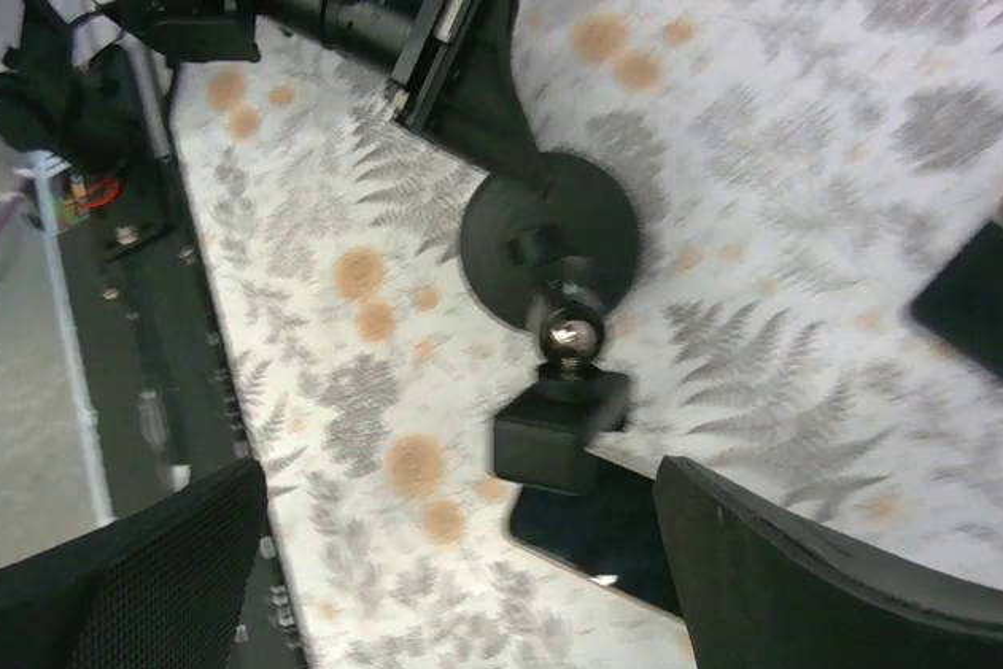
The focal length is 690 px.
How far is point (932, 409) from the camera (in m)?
0.383
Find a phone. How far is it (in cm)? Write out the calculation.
Location: (592, 531)
Edges: (589, 579), (637, 473)
Size in the image = √((637 - 589)² + (579 - 473)²) = 116 px
Real size ≈ 6.9 cm
Distance from the camera = focal length × real size / size in the image = 690 × 6.9 / 116 = 41.0 cm
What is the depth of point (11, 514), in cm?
53.5
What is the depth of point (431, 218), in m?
0.491
